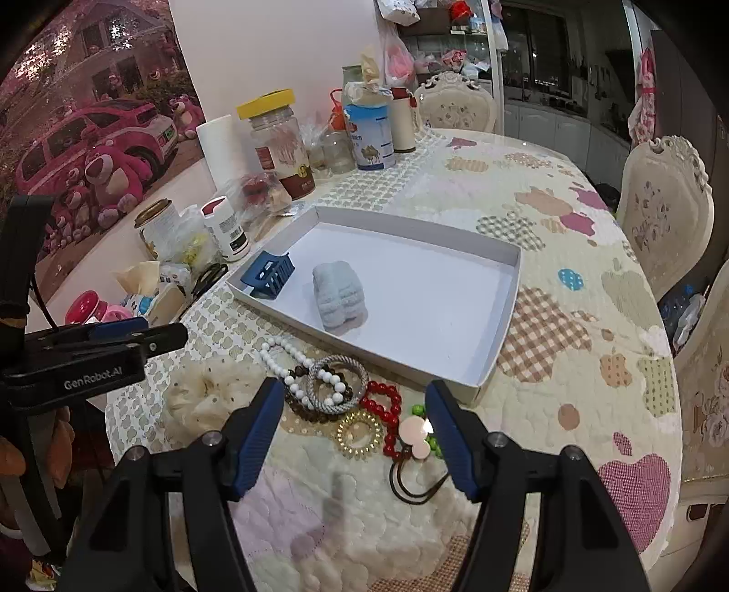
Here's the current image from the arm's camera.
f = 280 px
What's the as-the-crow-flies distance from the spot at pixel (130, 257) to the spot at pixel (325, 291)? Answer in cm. About 41.2 cm, straight-line.
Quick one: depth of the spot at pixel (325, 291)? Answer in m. Close to 0.286 m.
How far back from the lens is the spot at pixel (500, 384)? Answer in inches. Somewhere near 8.8 in.
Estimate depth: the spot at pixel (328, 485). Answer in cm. Estimated at 19.5 cm.
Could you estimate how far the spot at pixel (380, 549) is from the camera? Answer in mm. It's about 151 mm away.
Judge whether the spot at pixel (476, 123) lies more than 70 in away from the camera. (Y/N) N.
